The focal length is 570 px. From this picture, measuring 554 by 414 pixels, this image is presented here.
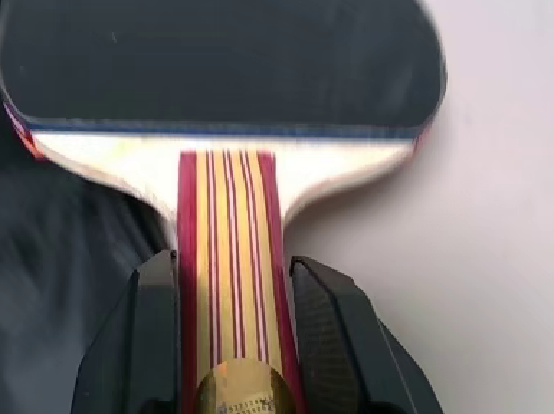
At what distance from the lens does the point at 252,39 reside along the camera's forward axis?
18.6 centimetres

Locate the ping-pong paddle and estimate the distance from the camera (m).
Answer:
[220,32], 0.185 m

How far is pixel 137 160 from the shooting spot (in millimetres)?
160

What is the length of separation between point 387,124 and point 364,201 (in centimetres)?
3.7

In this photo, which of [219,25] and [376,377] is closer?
[376,377]

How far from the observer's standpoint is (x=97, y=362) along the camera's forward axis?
0.291 feet

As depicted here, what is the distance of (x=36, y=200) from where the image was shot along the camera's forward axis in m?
0.194

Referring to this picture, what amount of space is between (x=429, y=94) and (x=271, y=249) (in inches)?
3.24

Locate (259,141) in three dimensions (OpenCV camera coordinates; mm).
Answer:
(-5, -19, 167)

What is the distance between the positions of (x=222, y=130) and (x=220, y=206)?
0.106 ft

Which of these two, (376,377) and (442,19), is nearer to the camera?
(376,377)

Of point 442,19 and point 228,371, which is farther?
point 442,19

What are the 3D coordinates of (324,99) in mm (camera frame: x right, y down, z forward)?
(14, -33, 178)

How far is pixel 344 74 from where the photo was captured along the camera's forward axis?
18.4 cm

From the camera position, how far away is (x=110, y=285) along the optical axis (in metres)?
0.187

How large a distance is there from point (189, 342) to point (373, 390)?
0.044m

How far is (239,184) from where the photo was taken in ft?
0.496

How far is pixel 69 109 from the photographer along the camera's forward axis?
164 mm
